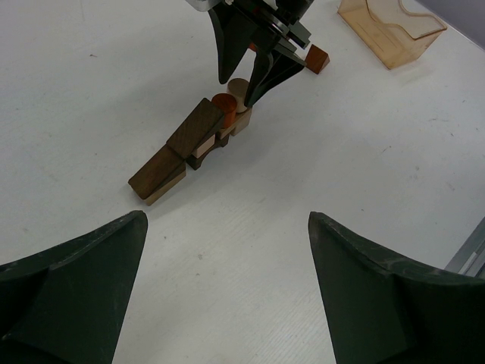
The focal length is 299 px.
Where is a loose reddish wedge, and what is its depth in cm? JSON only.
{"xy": [318, 58], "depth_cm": 45.3}
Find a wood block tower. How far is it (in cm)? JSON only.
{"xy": [199, 144], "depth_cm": 31.4}
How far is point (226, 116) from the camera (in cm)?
33.4
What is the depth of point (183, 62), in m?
0.447
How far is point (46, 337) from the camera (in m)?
0.074
